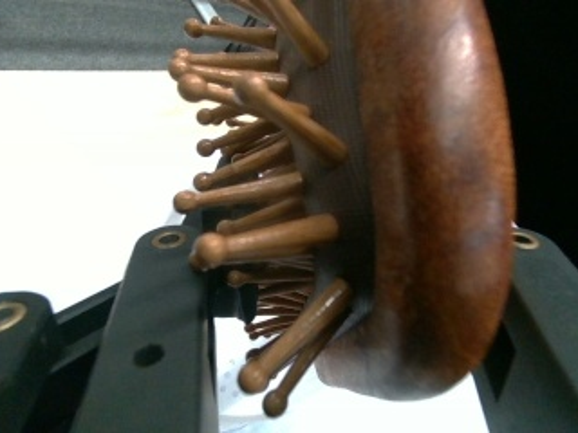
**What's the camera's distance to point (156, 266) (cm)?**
7.7 cm

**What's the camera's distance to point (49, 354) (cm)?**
6.4 cm

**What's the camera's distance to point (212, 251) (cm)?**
7.0 cm

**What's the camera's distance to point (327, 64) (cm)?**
7.3 cm

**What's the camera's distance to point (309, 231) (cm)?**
7.5 cm

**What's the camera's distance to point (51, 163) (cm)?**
26.5 cm

